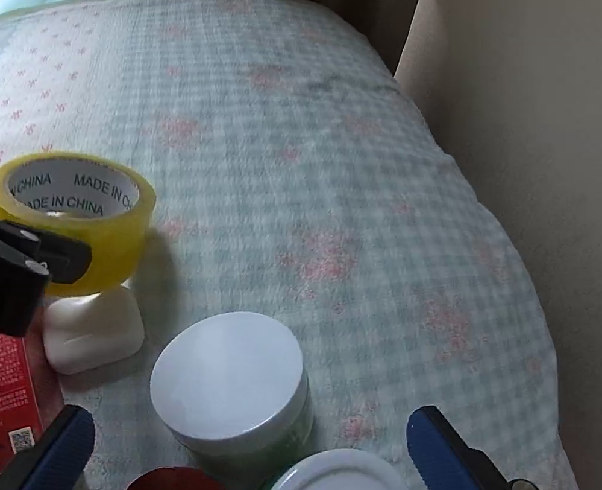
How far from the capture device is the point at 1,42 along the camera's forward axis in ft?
1.089

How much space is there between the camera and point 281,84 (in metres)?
0.350

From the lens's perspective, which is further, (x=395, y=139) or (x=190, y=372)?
(x=395, y=139)

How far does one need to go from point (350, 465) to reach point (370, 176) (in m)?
0.226

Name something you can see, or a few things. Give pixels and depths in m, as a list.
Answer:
- larger white-lidded jar (229, 375): 0.138 m
- tape roll (122, 229): 0.164 m
- red box (1, 386): 0.120 m

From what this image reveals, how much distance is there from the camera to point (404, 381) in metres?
0.208

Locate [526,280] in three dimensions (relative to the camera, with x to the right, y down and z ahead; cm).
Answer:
(21.1, 2.4, 29.6)

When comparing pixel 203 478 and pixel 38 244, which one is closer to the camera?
pixel 38 244

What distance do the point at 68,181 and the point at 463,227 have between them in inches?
11.96

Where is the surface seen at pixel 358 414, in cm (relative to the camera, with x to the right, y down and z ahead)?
(3.5, 9.3, 19.1)

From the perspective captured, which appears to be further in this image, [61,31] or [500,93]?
[500,93]

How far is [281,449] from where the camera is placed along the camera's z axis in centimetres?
13.8

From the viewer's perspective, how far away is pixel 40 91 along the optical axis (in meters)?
0.283

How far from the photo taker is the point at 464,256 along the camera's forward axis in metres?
0.281

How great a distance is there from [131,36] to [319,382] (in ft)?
1.407

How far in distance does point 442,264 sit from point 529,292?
0.351 ft

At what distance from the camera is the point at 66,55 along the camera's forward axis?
1.067ft

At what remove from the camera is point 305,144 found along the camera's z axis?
301mm
